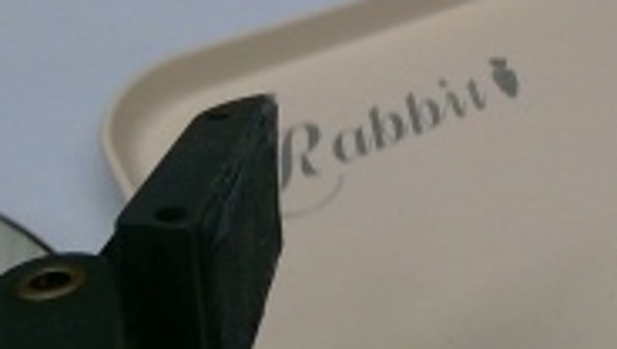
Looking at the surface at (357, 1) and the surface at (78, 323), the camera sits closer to the surface at (78, 323).
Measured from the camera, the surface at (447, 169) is 21 centimeters away.
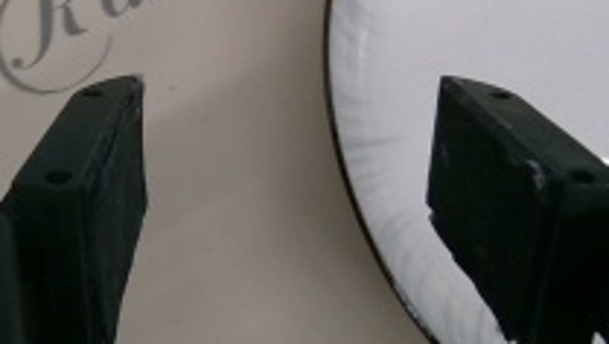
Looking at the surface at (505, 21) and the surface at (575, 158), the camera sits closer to the surface at (575, 158).
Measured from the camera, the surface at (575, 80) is 19 centimeters away.
